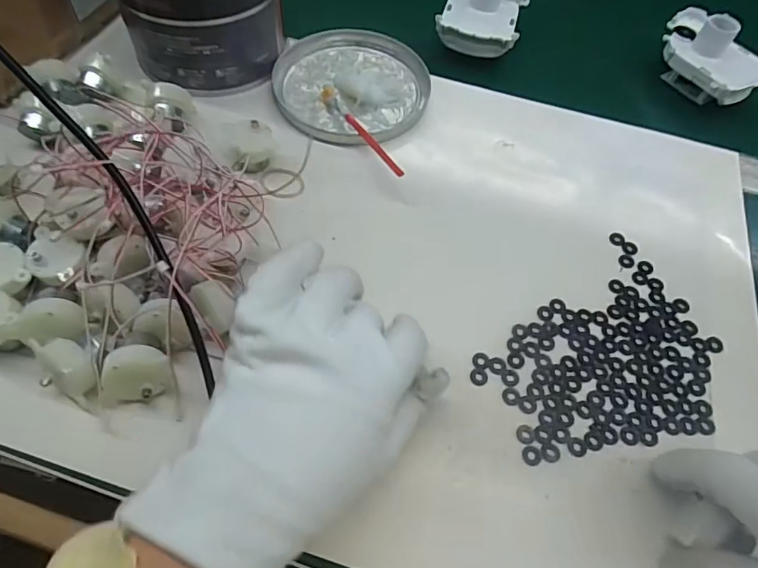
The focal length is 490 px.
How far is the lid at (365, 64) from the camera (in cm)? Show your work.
Endpoints: (271, 87), (430, 87)
Actual span ≈ 13.7 cm
Apparent span = 430 - 271 = 159 px
Distance from the camera = focal length · actual span / apparent span = 490 · 13.7 / 159 = 42.2 cm
